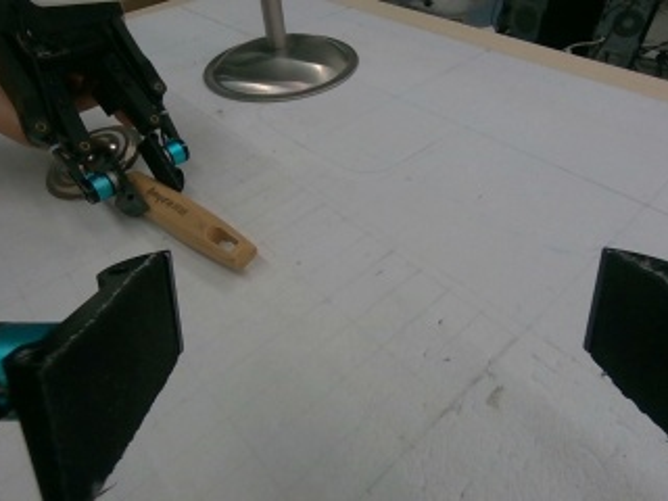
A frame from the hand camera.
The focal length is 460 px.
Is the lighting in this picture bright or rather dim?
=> Rather dim
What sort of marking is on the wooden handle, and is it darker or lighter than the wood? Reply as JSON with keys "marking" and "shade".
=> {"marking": "printed lettering", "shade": "darker"}
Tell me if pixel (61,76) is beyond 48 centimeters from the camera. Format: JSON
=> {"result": false}
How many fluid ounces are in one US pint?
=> 16 fluid ounces
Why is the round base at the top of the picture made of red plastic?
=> It isn't; it looks like shiny silver metal.
